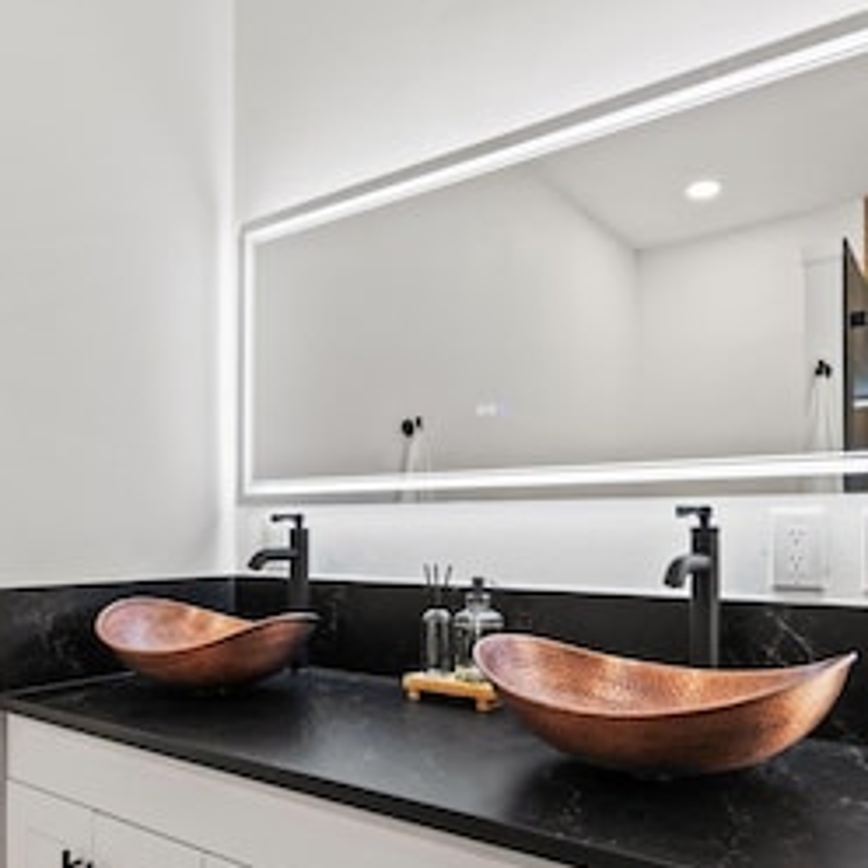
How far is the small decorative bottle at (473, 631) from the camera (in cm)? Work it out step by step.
Opposite edges: (491, 590), (455, 671)
Physical size ≈ 15.6 cm
Size in pixels = √((491 − 455)² + (671 − 590)²) = 89 px
Focal length ≈ 850 px
Depth = focal length × physical size / size in pixels = 850 × 15.6 / 89 = 149.0 cm
